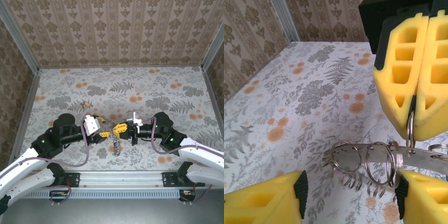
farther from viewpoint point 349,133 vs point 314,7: point 314,7
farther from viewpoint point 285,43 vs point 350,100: point 285,43
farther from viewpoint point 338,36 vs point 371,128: point 338,36
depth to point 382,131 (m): 0.407
